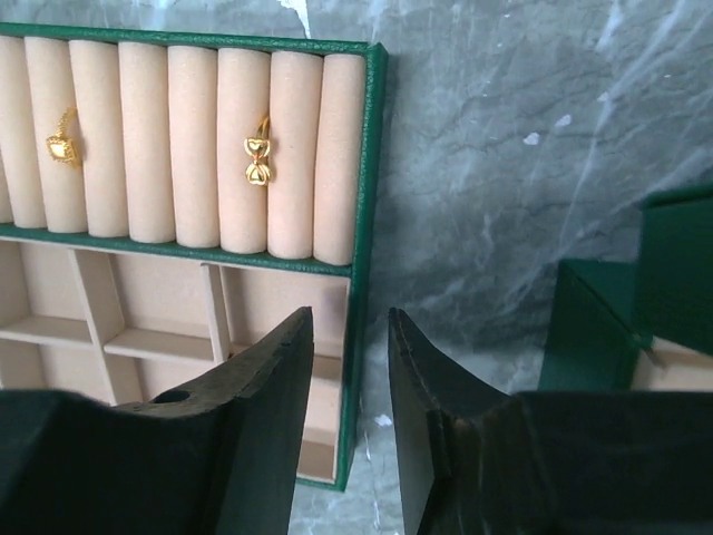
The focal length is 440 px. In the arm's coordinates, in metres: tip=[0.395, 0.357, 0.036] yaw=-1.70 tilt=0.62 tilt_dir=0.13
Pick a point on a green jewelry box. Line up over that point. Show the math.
Green jewelry box: pixel (36, 326)
Going straight down, the gripper lands at: (349, 319)
Gap right in the picture ≈ -0.132 m
Gap up in the picture ≈ -0.013 m
Picture right, in the arm's axes = (cos(yaw), sin(yaw)) = (cos(-1.70), sin(-1.70)) = (-0.129, -0.992)
Picture up, in the arm's axes = (-sin(yaw), cos(yaw)) = (0.992, -0.129)
Move = gap right × picture right + gap up × picture up = -0.132 × (-0.129, -0.992) + (-0.013) × (0.992, -0.129) = (0.004, 0.133) m
Goal = tip + move = (0.395, 0.357) + (0.004, 0.133) = (0.399, 0.490) m
Length of the move = √(0.004² + 0.133²) = 0.133 m
Lined up before the move (within 0.02 m)? 0.133 ≥ 0.02, so no
